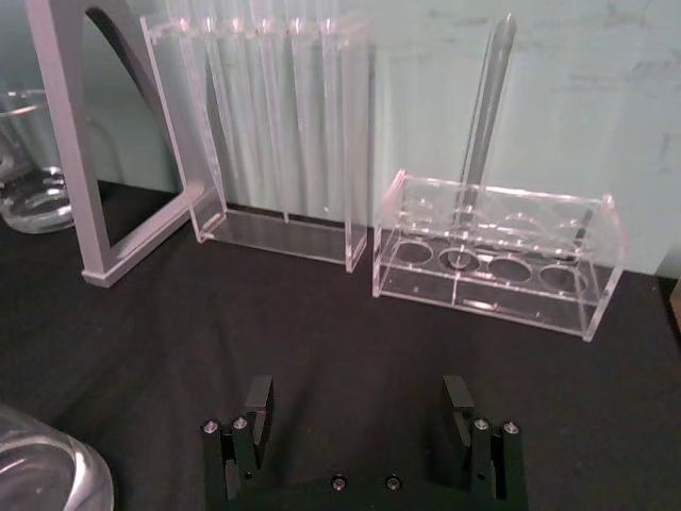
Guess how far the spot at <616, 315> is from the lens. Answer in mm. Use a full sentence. Seen from the camera, the spot at <616, 315> lies at a depth of 299 mm.
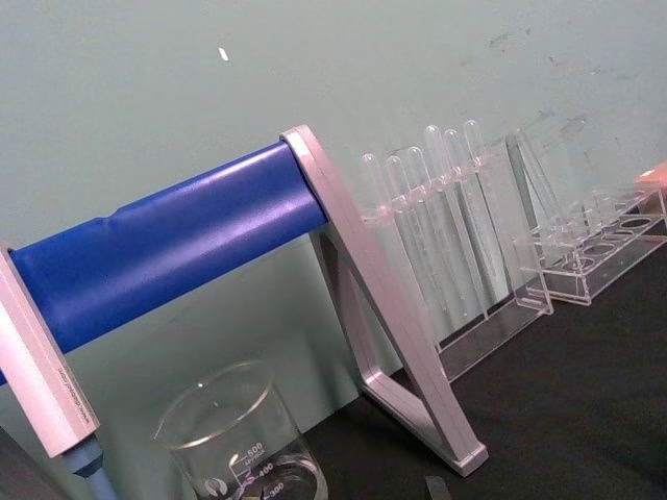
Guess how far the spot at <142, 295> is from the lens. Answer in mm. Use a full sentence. Seen from the camera, the spot at <142, 295> lies at a depth of 265 mm.
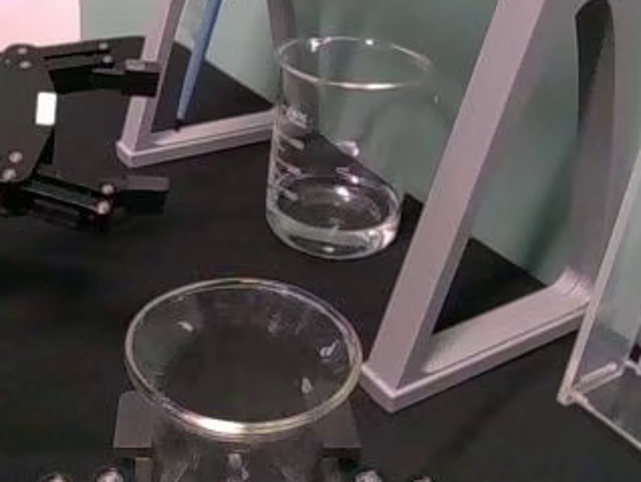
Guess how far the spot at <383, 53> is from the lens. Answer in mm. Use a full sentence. Seen from the camera, the spot at <383, 53> lies at a depth of 508 mm.
